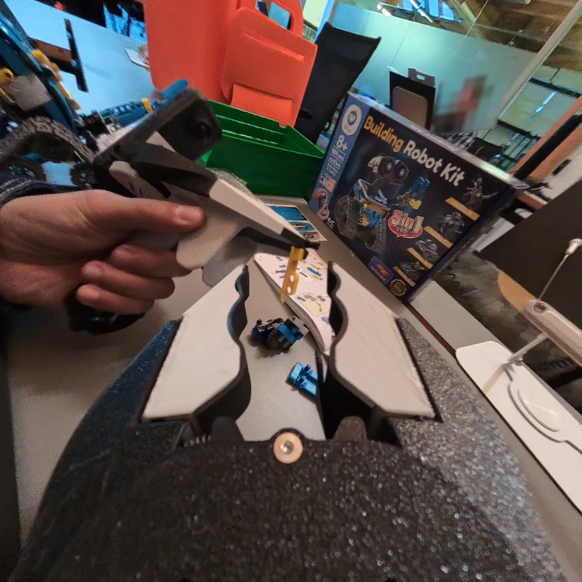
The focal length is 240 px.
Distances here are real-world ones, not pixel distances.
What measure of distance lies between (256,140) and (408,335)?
2.306 feet

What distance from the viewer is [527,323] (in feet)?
7.73

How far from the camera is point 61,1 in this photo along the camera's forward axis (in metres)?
1.88

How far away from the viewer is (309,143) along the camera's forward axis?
24.14 inches

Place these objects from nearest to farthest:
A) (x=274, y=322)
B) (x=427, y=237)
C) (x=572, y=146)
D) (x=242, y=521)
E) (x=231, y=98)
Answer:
(x=242, y=521)
(x=274, y=322)
(x=427, y=237)
(x=231, y=98)
(x=572, y=146)

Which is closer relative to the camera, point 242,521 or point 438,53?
point 242,521

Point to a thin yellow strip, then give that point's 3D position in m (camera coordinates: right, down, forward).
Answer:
[292,274], at (0.001, -0.011, 0.162)

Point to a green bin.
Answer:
(267, 157)

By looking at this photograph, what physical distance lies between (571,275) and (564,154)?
233.7 centimetres

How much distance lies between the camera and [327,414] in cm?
24.5

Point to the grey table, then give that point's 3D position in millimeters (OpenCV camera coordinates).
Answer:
(93, 362), at (-163, 60, 203)

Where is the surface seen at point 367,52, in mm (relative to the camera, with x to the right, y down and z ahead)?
(303, -938, 963)

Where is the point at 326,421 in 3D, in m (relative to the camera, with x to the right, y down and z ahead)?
(0.035, 0.128, 0.241)

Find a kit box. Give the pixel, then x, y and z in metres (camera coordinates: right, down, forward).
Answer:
[409,204], at (0.190, -0.138, 0.391)

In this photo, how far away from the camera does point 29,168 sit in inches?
11.24

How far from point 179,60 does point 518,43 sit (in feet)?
14.35

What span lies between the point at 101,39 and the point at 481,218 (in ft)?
4.95

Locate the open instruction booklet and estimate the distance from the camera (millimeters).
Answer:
(310,302), 327 millimeters

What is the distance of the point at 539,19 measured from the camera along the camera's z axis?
275.3 cm

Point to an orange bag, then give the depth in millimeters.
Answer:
(235,53), 501 millimeters

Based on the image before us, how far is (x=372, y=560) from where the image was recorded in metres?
0.04

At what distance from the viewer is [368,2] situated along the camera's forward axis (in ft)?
13.20

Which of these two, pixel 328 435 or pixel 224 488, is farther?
pixel 328 435
